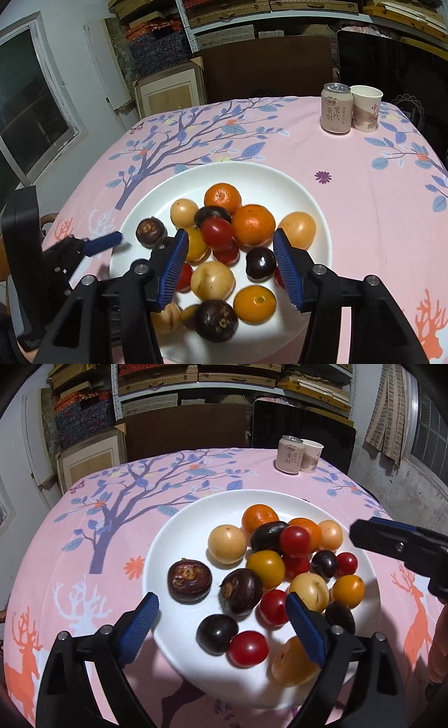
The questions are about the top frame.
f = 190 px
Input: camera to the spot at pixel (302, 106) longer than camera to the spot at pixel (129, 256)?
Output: Yes.
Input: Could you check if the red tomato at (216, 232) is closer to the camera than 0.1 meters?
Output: No.
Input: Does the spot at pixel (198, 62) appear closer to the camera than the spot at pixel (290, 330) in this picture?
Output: No.
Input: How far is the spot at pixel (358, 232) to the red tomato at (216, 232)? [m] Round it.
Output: Around 0.17 meters, point to point.
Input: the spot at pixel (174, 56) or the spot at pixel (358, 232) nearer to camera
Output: That would be the spot at pixel (358, 232).
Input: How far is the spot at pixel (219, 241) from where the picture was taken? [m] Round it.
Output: Somewhere near 0.17 meters.
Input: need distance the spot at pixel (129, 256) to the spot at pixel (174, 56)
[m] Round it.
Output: 1.46 meters or so.
